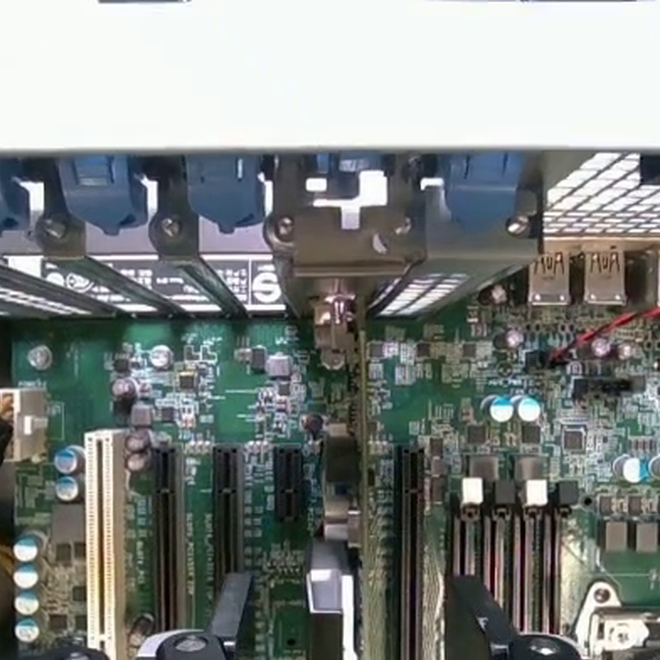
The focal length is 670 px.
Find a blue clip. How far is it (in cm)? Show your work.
Position in the image: (103, 191)
Edges: (64, 199), (145, 190)
Size in pixels = √((145 - 64)² + (199 - 190)²) = 81 px
True size ≈ 1.3 cm
Distance = focal length × true size / size in pixels = 670 × 1.3 / 81 = 10.8 cm
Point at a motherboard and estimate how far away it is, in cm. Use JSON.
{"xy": [620, 494], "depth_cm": 22.6}
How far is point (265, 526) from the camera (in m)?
0.227
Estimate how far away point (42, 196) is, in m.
0.115
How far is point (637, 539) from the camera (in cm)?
22.2
